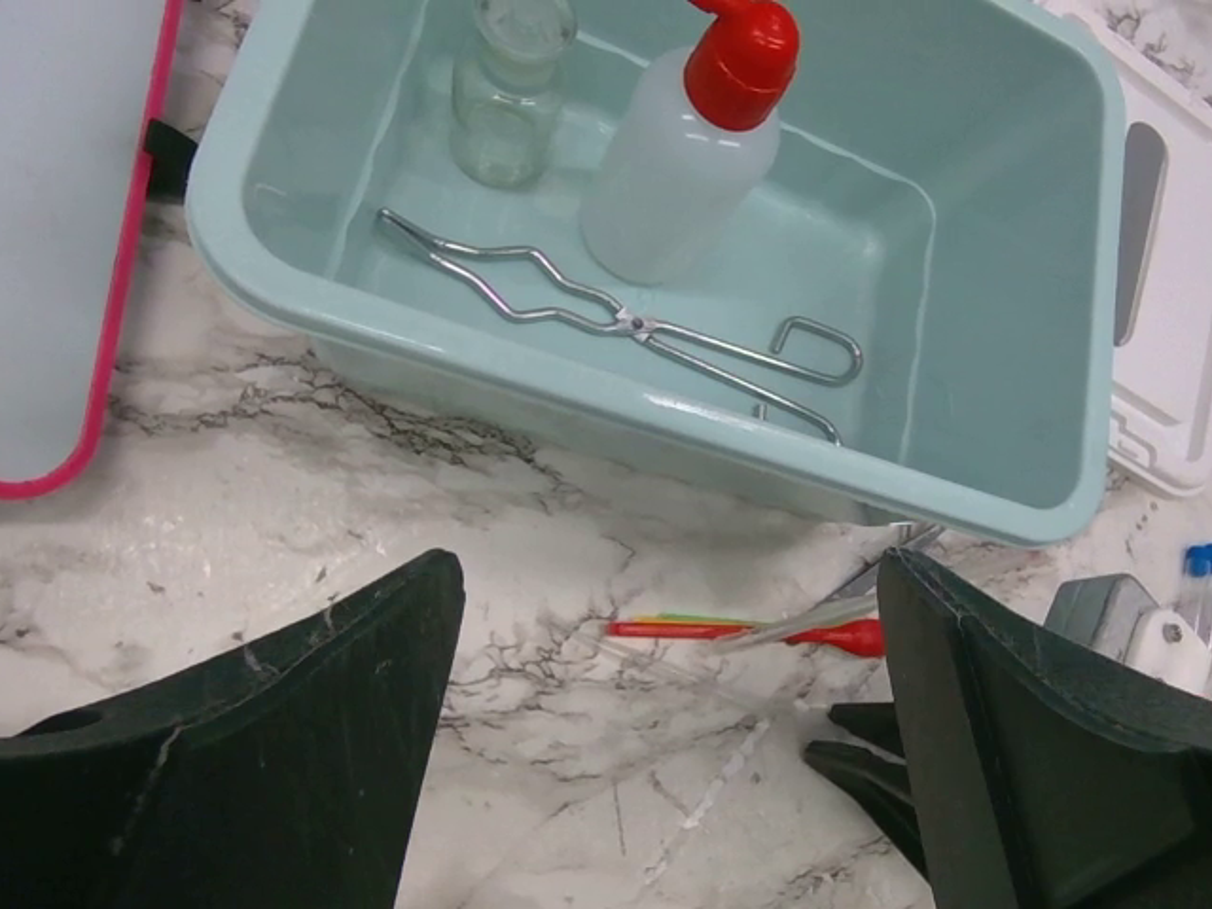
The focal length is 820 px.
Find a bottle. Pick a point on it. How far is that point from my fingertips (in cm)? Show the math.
Where the fingertips would meet: pixel (673, 568), depth ≈ 14.9 cm
Bottle: pixel (692, 150), depth ≈ 29.7 cm
Forward = object depth - fingertip depth = 29.7 - 14.9 = 14.8 cm
Right of the fingertips ≈ -0.1 cm
Down from the fingertips ≈ -13.3 cm
Straight-line distance = √(forward² + right² + down²) = √(14.8² + (-0.1)² + (-13.3)²) = 19.9 cm
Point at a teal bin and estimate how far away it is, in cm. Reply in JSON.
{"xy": [921, 235], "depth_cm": 41.9}
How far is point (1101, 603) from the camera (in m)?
0.250
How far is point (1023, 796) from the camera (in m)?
0.084
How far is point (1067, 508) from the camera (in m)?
0.276
